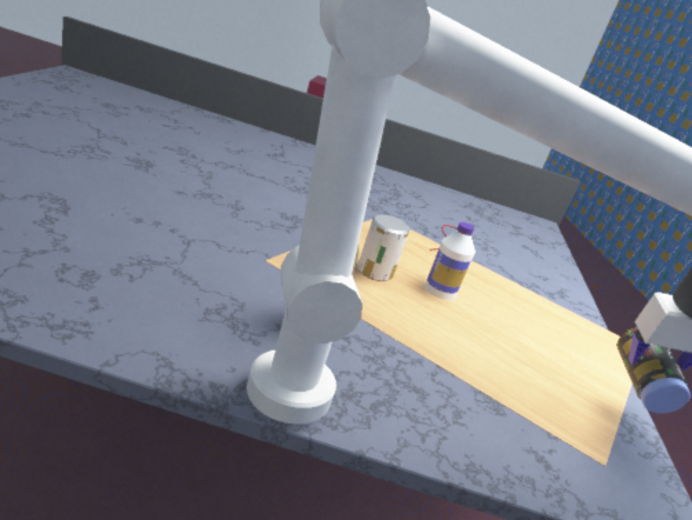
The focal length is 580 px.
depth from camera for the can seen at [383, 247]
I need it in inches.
Approximately 42.1 inches
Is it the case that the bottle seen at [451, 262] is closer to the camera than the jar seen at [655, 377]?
No
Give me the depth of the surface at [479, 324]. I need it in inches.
Approximately 41.9 inches
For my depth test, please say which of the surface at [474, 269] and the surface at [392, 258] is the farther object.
The surface at [474, 269]
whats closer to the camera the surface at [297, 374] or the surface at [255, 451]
The surface at [297, 374]
